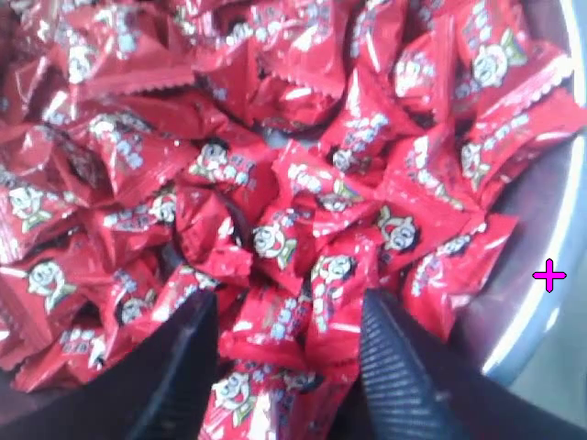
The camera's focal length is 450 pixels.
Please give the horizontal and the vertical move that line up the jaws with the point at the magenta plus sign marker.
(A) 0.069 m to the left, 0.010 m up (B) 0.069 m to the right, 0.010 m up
B
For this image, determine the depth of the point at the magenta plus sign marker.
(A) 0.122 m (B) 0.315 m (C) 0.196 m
A
